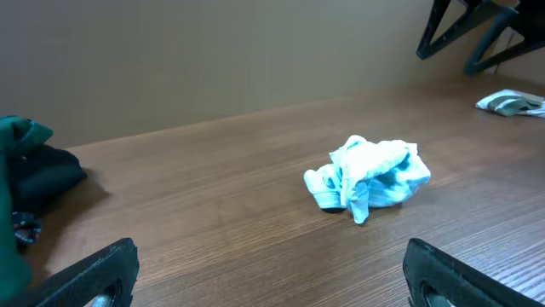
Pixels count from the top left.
How far left/right must the TCP travel to sit in line with the dark green garment at 23,135, in cm? Just the number. Use signs: + is left.
+31.7

What distance separates the dark green garment at 23,135 from the camera, in cm? Just the number.
34.7

